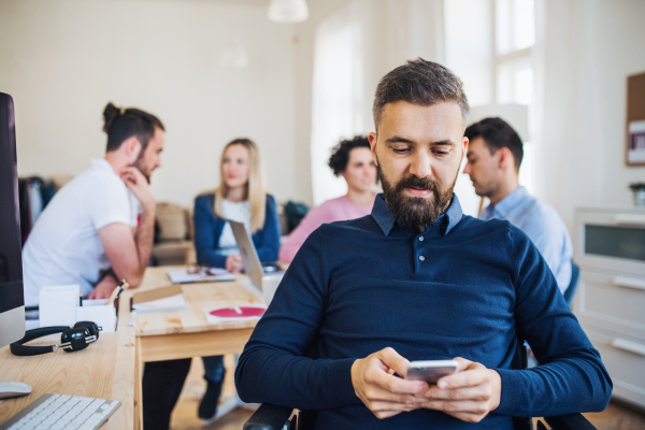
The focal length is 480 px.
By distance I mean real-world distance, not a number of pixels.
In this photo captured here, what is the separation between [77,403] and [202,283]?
4.34ft

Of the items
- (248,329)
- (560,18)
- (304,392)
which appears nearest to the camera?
(304,392)

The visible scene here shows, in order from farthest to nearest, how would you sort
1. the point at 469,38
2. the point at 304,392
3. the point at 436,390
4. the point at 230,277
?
the point at 469,38
the point at 230,277
the point at 304,392
the point at 436,390

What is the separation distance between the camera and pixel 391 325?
1.05 m

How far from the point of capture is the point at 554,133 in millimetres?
2883

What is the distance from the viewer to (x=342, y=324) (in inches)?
42.8

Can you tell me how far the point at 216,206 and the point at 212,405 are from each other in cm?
111

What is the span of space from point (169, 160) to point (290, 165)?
1678mm

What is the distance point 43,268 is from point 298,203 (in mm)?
3854

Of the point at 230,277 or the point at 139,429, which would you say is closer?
the point at 139,429

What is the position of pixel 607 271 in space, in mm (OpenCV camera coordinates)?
(1533, 303, 2588)

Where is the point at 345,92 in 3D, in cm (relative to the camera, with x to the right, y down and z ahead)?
(25, -134, 530)

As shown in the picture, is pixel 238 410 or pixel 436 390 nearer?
pixel 436 390

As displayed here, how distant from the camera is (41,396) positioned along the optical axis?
3.05ft

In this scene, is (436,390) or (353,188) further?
(353,188)

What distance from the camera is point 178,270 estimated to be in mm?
2520

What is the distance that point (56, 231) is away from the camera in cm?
192

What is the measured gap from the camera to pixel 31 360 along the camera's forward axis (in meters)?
1.16

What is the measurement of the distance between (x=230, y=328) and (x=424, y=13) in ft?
9.87

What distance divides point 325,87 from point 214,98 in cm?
174

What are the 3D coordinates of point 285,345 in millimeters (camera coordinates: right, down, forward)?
(-84, 298, 1098)

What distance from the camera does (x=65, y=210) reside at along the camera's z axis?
6.29ft

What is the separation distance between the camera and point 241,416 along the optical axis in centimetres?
252
